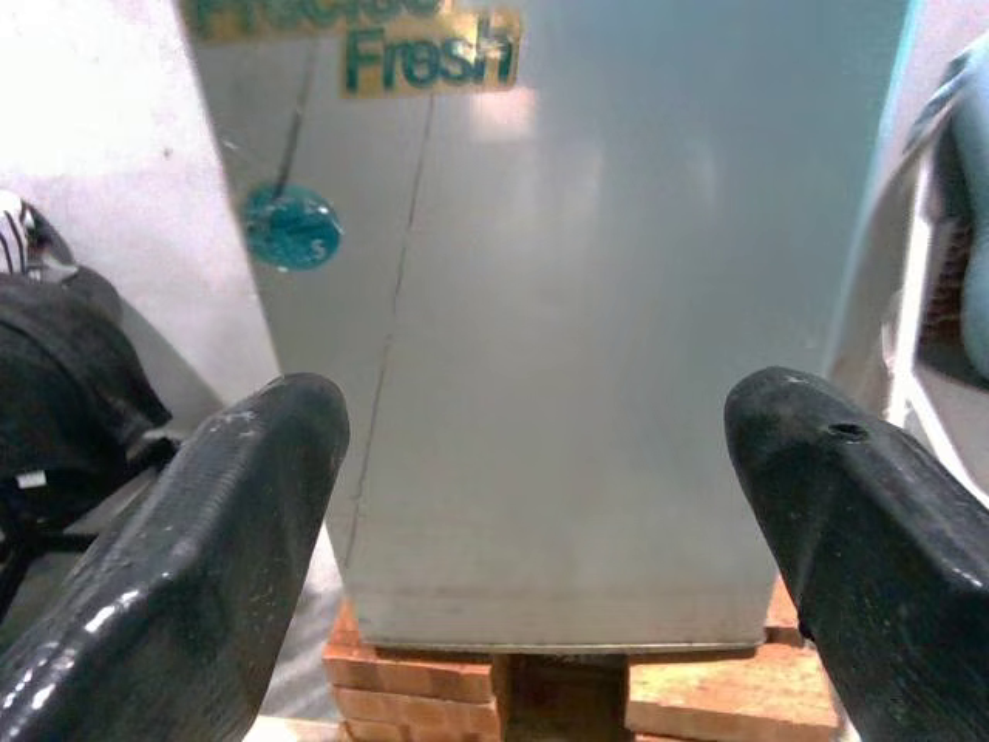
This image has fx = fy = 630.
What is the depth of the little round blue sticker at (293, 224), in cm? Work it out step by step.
Actual size ≈ 6.4 cm
Endpoints: (293, 186), (293, 271)
Size in the image = 271 - 186 = 85 px
Distance = focal length × actual size / size in the image = 630 × 6.4 / 85 = 47.4 cm
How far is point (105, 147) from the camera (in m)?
1.00
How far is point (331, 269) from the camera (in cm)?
47.2
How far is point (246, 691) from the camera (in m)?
0.07
